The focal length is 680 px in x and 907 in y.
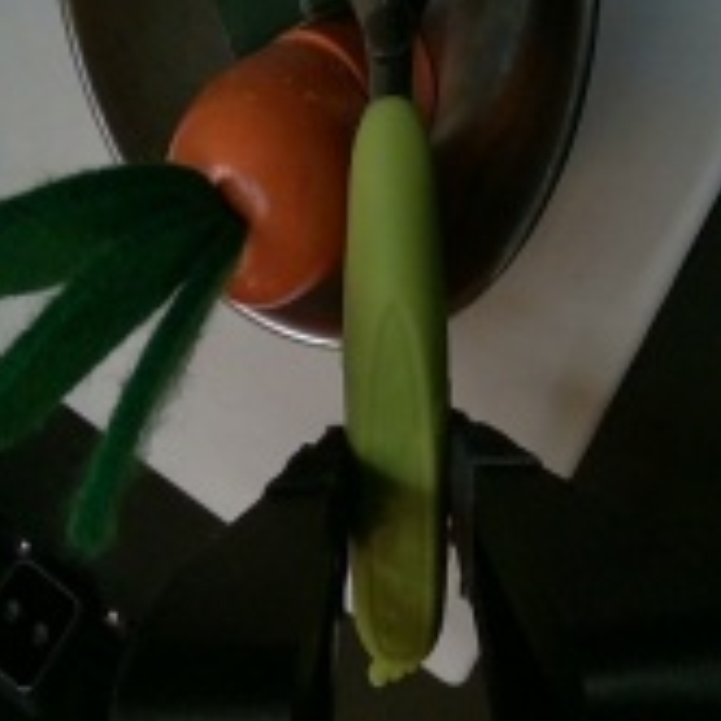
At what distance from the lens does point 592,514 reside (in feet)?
0.319

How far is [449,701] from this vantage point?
0.291 meters

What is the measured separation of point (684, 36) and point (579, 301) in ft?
0.191

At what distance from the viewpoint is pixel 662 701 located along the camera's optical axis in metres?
0.070

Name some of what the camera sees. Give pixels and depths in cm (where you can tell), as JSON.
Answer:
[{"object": "bowl", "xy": [536, 128]}, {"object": "toy carrot", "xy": [262, 180], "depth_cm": 13.1}, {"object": "green-handled spoon", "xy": [384, 258], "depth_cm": 11.6}]

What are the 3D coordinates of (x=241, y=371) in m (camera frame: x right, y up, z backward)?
(-0.044, -0.003, -0.251)

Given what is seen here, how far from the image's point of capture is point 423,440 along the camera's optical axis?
11.8 cm

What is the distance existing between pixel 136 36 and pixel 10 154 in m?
0.110

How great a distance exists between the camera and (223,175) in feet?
0.428

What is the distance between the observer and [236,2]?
0.522ft

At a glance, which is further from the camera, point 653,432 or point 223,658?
point 653,432

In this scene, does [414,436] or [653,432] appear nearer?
[414,436]

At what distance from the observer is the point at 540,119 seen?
0.148 m

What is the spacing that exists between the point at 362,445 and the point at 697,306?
11.5 cm

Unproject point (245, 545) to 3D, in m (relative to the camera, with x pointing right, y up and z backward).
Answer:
(-0.016, -0.019, -0.095)

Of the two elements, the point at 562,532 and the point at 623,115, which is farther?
the point at 623,115

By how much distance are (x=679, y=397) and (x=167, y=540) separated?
0.223 m

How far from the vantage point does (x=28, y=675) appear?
0.333 metres
